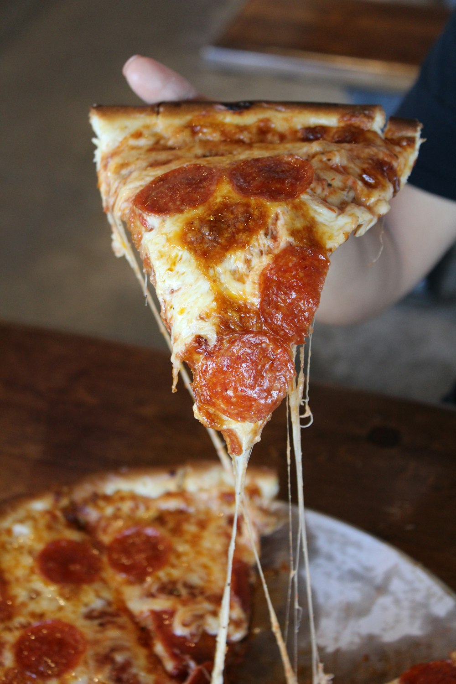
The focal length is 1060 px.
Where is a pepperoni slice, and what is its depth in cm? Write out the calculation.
Location: (292, 291)
Endpoints: (282, 339), (303, 246)
Size in the image = √((303 − 282)² + (339 − 246)²) = 95 px
True size ≈ 3.9 cm
Depth = focal length × true size / size in the image = 1060 × 3.9 / 95 = 43.5 cm
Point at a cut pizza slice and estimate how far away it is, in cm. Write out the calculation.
Location: (243, 230)
Endpoints: (202, 422), (271, 105)
Size in the image = √((271 − 202)² + (422 − 105)²) = 324 px
True size ≈ 13.8 cm
Depth = focal length × true size / size in the image = 1060 × 13.8 / 324 = 45.1 cm
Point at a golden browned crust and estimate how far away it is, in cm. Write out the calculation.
Location: (227, 121)
Endpoints: (91, 123), (383, 117)
Size in the image = √((383 − 91)² + (123 − 117)²) = 292 px
True size ≈ 14.2 cm
Depth = focal length × true size / size in the image = 1060 × 14.2 / 292 = 51.5 cm
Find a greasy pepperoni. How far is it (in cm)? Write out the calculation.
Location: (244, 376)
Endpoints: (195, 395), (290, 358)
Size in the image = √((290 − 195)² + (395 − 358)²) = 102 px
True size ≈ 4.1 cm
Depth = focal length × true size / size in the image = 1060 × 4.1 / 102 = 42.6 cm
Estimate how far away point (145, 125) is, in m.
0.519
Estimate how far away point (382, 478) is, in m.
0.623
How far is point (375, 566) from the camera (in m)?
0.565
